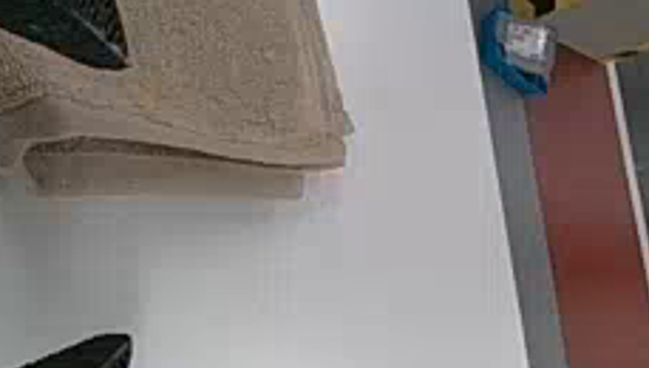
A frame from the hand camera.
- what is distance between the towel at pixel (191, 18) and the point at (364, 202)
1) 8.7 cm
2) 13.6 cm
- 2
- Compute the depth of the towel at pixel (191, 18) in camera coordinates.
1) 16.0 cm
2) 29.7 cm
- 2
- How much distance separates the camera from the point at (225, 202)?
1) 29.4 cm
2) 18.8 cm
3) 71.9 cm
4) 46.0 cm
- 1
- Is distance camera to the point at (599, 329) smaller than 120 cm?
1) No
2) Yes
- 1
